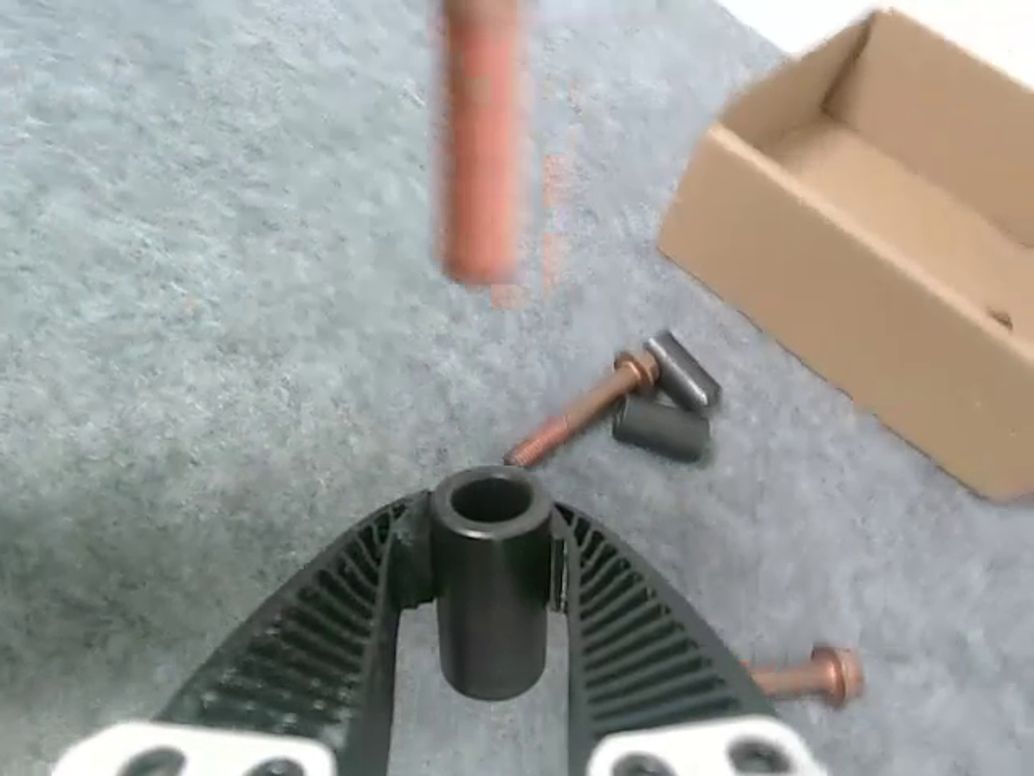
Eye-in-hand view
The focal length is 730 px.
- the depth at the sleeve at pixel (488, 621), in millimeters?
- 120mm
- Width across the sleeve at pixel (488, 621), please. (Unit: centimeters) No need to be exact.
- 2cm
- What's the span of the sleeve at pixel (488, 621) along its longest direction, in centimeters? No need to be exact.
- 4cm
